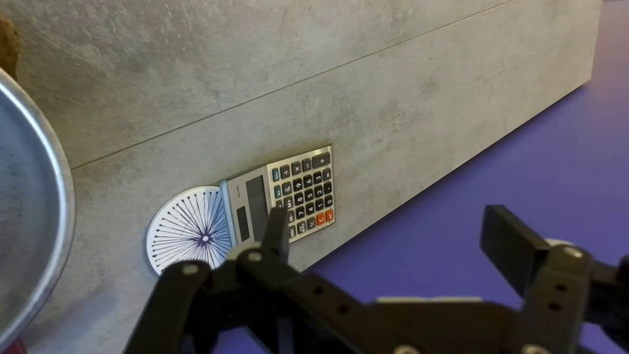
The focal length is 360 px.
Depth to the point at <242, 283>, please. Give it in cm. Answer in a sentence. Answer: The point at <242, 283> sits 11.1cm from the camera.
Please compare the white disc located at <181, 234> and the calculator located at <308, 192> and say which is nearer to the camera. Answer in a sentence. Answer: Between the white disc located at <181, 234> and the calculator located at <308, 192>, the lens is nearest to the white disc.
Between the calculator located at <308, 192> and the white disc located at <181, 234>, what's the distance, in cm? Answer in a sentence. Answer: The direct distance between the calculator located at <308, 192> and the white disc located at <181, 234> works out to 13.9cm.
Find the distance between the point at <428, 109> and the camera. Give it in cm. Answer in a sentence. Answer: Judging by eye, the point at <428, 109> is 50.6cm from the camera.
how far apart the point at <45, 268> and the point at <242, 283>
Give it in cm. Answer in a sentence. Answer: The distance from the point at <45, 268> to the point at <242, 283> is 16.6cm.
